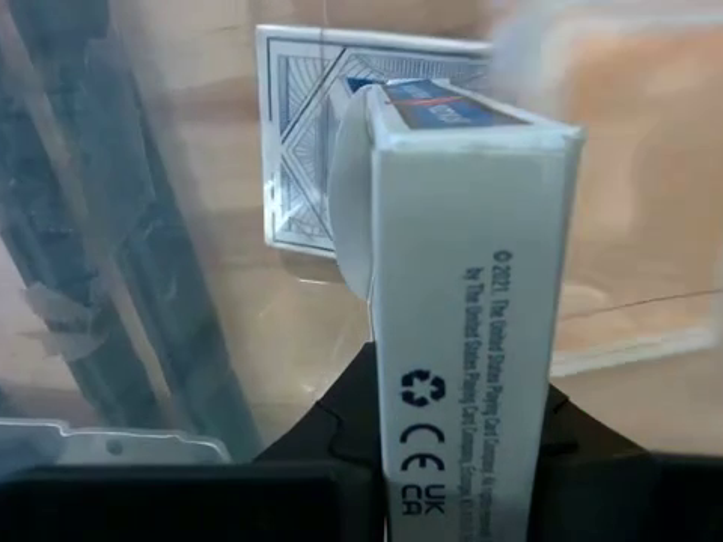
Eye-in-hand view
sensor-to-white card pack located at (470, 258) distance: 4.8 centimetres
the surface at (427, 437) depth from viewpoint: 5.7 centimetres
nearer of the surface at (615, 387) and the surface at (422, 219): the surface at (422, 219)
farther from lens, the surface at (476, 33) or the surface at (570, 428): the surface at (476, 33)
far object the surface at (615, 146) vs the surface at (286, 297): the surface at (286, 297)
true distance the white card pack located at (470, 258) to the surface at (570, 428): 3.4 centimetres
